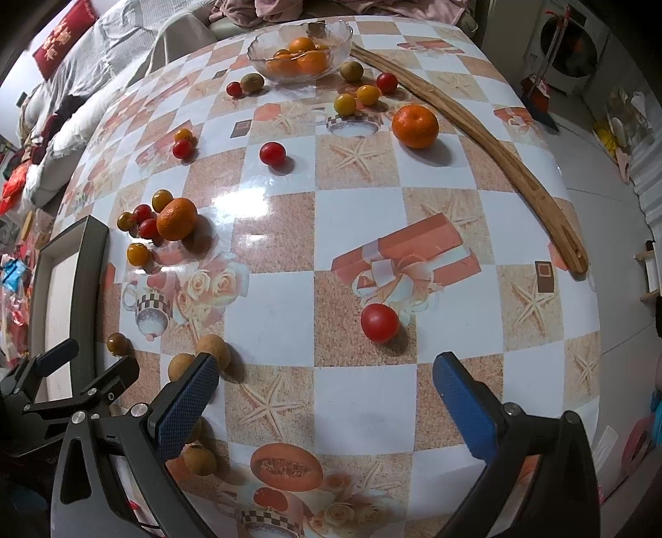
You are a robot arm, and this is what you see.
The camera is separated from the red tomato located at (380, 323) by 14.0 cm.
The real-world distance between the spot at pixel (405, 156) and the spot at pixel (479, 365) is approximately 16.9 cm.
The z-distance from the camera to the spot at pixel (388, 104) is 20.1 cm.
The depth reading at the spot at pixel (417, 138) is 16.6 cm.
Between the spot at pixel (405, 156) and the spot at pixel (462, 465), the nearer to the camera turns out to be the spot at pixel (462, 465).
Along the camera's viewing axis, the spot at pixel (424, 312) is 15.6 cm out.
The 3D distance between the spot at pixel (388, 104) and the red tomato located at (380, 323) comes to 21.0 cm.
